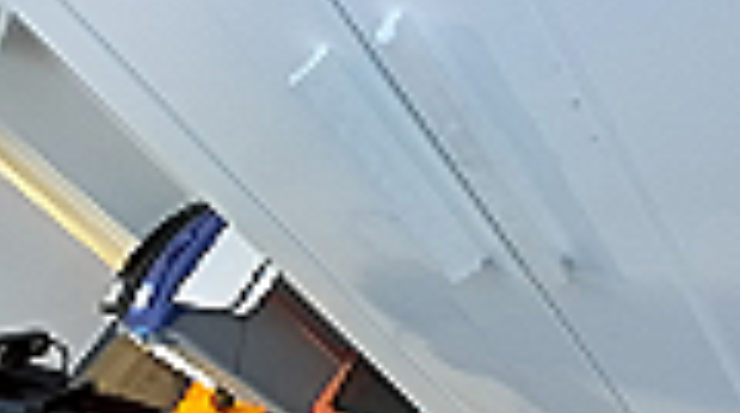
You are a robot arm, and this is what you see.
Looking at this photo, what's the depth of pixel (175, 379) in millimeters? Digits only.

2398

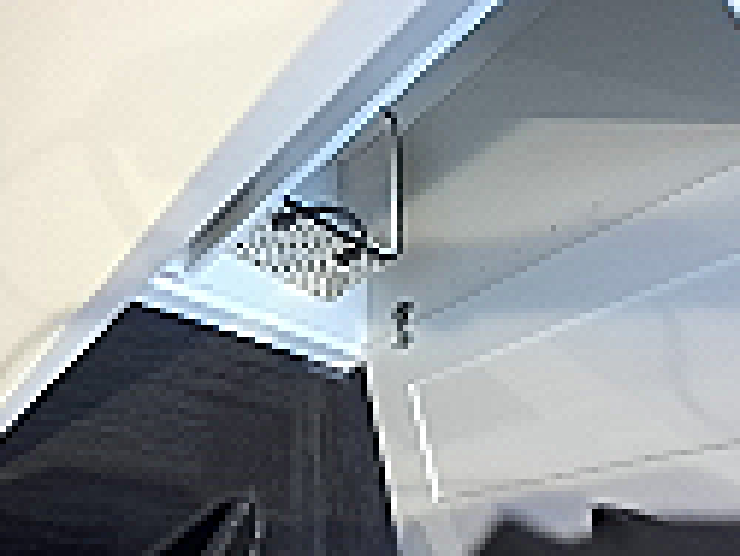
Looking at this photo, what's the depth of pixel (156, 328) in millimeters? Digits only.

849

